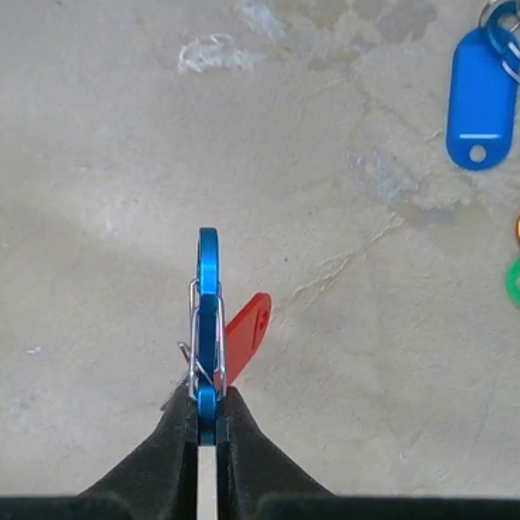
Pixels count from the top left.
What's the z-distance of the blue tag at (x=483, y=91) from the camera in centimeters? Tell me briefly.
About 19.3 cm from the camera.
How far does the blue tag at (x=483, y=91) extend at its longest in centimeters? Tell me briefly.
It's 4.4 cm long.
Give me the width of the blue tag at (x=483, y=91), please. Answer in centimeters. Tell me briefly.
2.2 cm or so.
